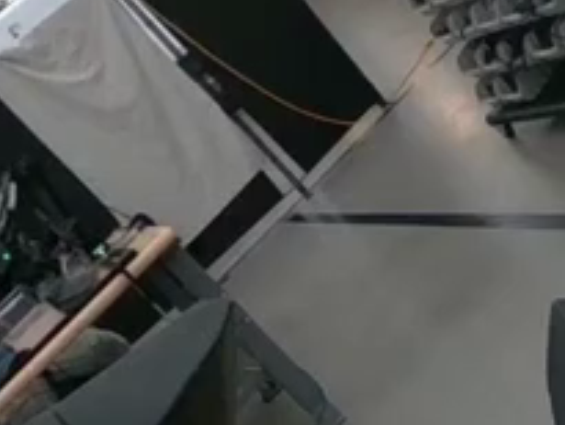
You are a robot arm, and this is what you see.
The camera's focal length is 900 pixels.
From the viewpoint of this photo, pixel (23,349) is 8.4 ft away.
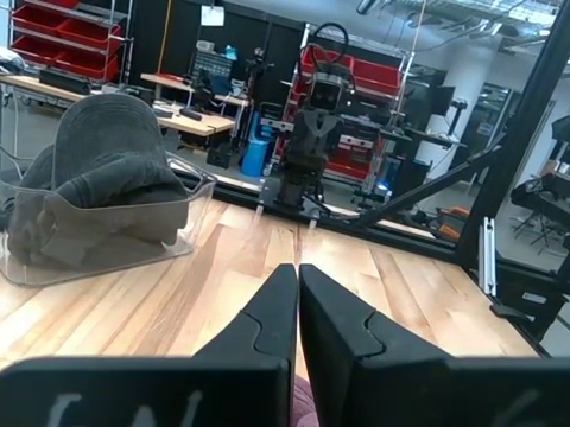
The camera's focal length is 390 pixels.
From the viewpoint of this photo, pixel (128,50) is 15.6 ft away.
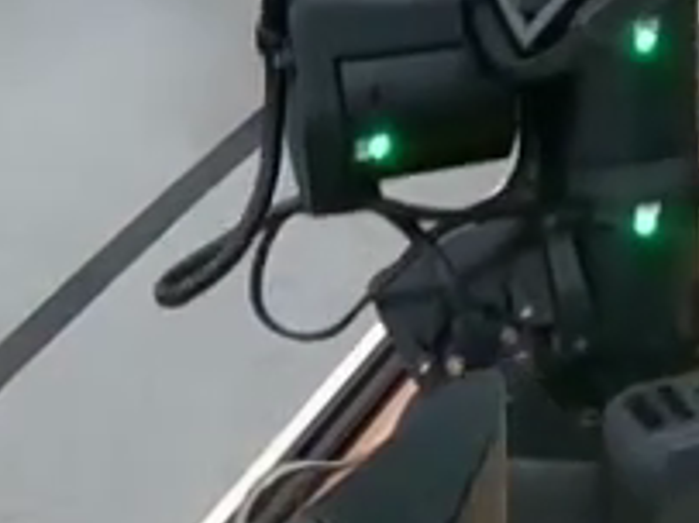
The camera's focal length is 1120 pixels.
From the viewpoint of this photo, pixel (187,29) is 8.0 ft away.
